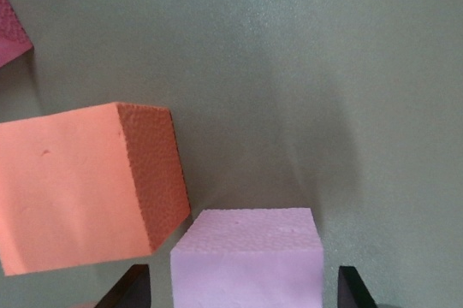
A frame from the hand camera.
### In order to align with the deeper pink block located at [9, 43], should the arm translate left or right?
left

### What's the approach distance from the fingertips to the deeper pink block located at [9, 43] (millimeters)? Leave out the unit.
12

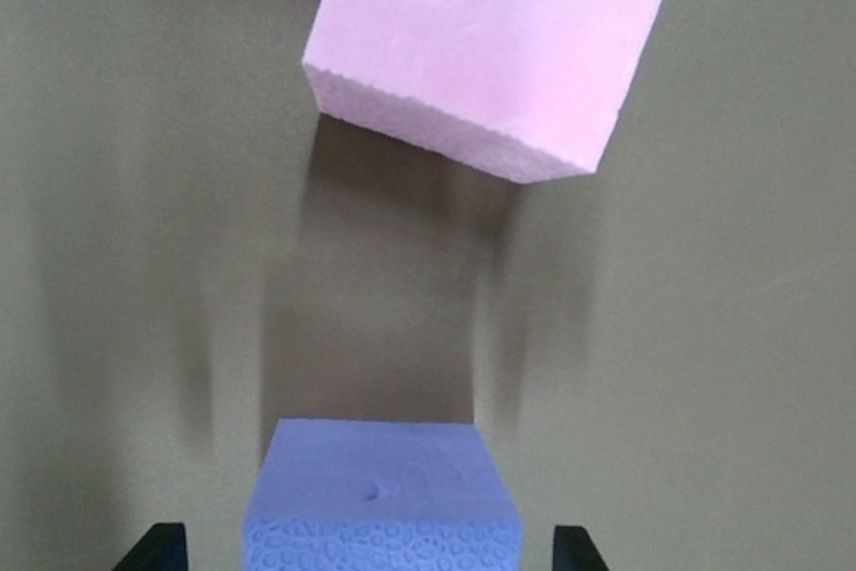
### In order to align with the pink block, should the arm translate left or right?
right

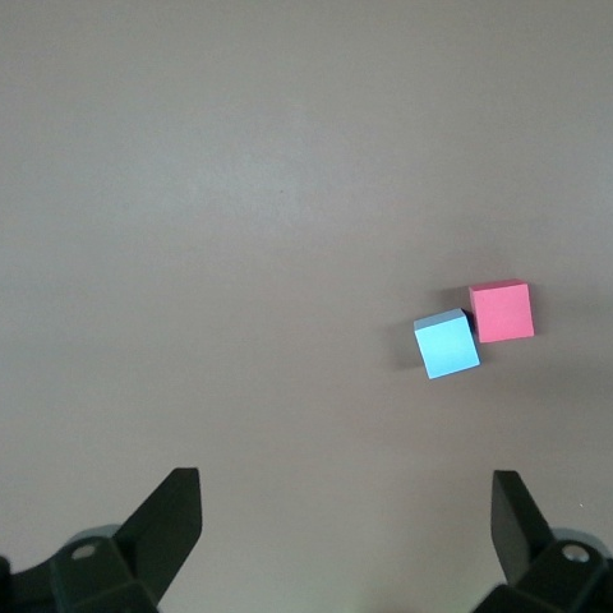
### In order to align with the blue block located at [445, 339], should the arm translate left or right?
right

